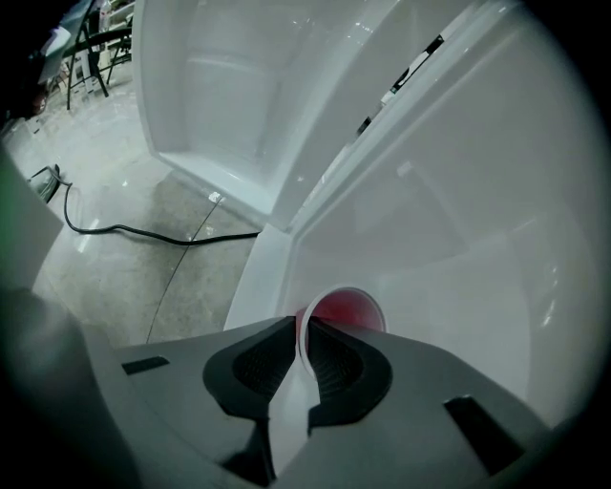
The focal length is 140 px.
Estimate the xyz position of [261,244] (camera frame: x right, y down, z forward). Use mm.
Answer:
(-66, -2, 222)

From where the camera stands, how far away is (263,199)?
0.21 metres

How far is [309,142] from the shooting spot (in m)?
0.11

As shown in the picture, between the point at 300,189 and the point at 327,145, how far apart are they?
2.26 inches

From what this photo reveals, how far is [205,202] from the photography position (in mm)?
246

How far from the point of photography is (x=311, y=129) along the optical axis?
0.10 meters

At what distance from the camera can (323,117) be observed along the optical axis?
3.64 inches

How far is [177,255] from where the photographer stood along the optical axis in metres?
0.20

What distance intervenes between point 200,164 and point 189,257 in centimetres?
15.5

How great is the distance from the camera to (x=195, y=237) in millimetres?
222

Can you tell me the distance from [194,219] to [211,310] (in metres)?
0.17

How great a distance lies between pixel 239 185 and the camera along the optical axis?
0.666ft

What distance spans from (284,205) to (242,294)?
0.14 metres

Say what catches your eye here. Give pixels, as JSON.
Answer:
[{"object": "black cable", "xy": [143, 233]}]

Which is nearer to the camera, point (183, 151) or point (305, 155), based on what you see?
point (305, 155)

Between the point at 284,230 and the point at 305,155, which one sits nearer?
the point at 305,155

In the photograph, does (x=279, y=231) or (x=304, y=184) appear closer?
(x=304, y=184)

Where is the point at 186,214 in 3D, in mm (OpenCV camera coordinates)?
(-218, -60, 225)
